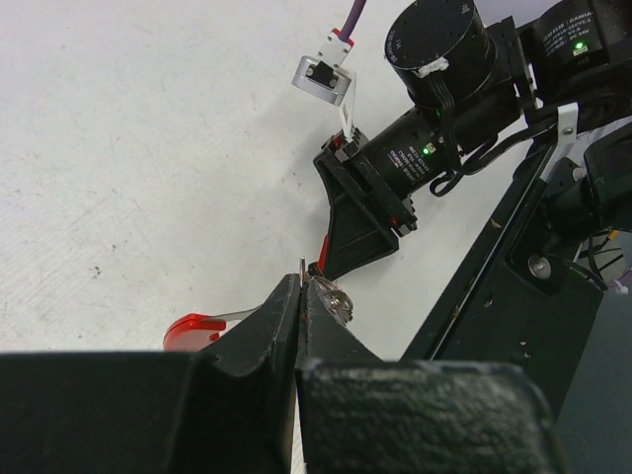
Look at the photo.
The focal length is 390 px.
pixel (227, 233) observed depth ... 0.38 m.
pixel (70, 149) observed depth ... 0.38 m.
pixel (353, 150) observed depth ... 0.29 m.
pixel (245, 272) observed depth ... 0.37 m.
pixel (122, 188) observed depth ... 0.38 m.
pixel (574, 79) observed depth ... 0.25 m.
